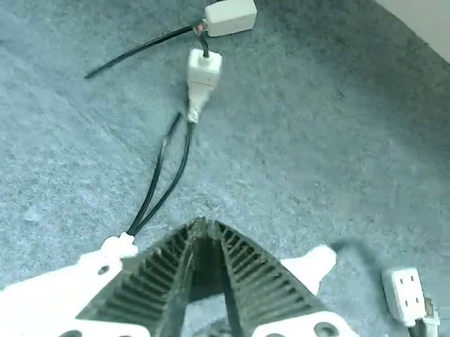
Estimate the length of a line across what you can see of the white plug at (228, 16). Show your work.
True size: about 5.2 cm
Endpoints: (206, 21), (256, 11)
Size in pixels = sqrt((256 - 206)^2 + (21 - 11)^2) = 51 px
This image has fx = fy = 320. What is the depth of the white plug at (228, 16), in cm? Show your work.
Depth = focal length * true size / size in pixels = 320 * 5.2 / 51 = 32.6 cm
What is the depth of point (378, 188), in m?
0.33
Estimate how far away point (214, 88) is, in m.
0.31
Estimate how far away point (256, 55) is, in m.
0.34
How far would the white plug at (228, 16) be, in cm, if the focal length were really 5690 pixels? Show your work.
Depth = focal length * true size / size in pixels = 5690 * 5.2 / 51 = 580.2 cm
